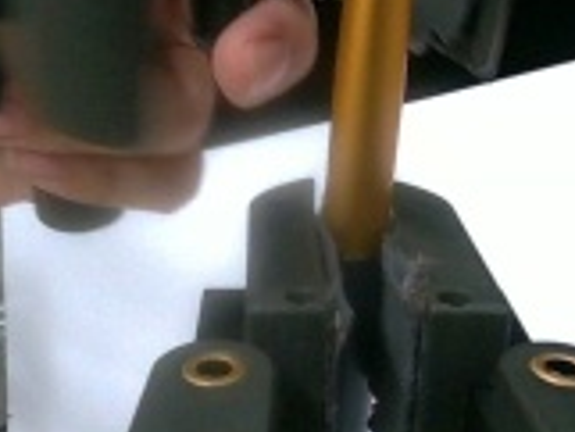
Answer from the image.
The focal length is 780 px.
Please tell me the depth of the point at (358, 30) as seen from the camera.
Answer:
8.1 cm, roughly.
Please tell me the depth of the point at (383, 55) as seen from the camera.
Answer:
8.2 cm, roughly.
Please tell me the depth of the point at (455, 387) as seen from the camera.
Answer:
7.8 cm, roughly.
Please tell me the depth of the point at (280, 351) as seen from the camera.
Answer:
7.8 cm, roughly.
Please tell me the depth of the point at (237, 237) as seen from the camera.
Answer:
48.3 cm, roughly.
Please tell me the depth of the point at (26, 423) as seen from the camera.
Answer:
38.0 cm, roughly.
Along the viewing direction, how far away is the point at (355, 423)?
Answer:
Looks like 9.6 cm.
